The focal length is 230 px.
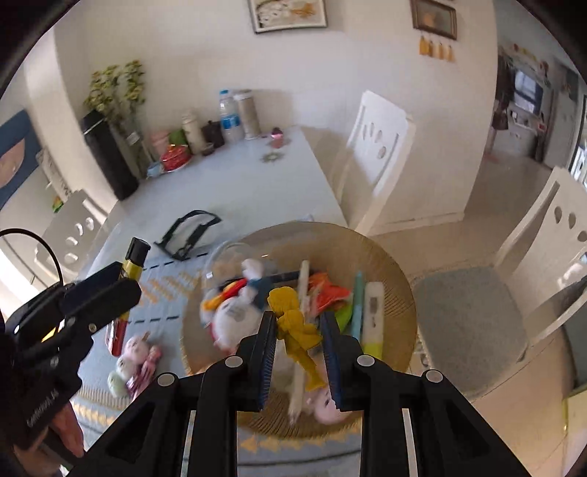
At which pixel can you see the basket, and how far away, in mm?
(400, 294), 235 mm

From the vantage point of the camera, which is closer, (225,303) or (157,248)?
(225,303)

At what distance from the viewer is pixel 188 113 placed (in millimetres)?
640

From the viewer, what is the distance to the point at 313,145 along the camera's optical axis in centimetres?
87.3

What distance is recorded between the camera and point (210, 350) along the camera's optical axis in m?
0.239

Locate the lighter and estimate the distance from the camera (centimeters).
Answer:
[134, 259], 11.1 centimeters

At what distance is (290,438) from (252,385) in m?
0.140

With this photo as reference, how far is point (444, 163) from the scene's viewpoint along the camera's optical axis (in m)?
0.978

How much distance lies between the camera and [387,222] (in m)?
1.292

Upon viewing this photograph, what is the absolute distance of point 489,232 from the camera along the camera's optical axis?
4.097ft

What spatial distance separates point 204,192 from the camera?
0.559m

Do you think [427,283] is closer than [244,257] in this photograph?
No

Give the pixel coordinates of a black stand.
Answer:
(189, 233)

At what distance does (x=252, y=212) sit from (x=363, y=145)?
0.440 m

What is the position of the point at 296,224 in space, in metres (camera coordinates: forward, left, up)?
(0.313, 0.000, 0.050)

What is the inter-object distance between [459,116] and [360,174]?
795mm

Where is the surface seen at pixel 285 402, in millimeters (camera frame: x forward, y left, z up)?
(207, 11, -151)

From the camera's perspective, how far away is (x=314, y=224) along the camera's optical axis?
309mm

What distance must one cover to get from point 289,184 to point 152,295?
388 millimetres

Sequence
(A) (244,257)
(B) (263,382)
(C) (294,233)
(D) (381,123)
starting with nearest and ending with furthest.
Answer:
(B) (263,382)
(A) (244,257)
(C) (294,233)
(D) (381,123)

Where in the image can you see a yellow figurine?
[297, 330]
